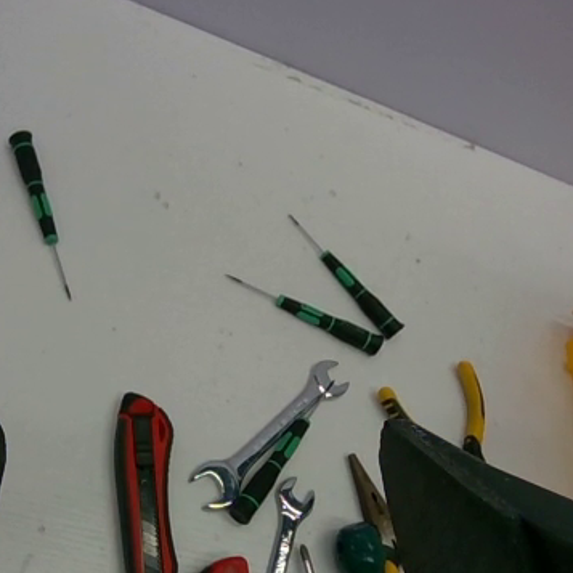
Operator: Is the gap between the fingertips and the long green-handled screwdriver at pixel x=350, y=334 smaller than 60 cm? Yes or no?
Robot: Yes.
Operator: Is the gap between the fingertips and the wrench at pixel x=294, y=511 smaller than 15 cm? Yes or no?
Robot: No.
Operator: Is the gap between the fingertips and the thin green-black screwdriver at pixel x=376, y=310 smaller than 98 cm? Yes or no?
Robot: Yes.
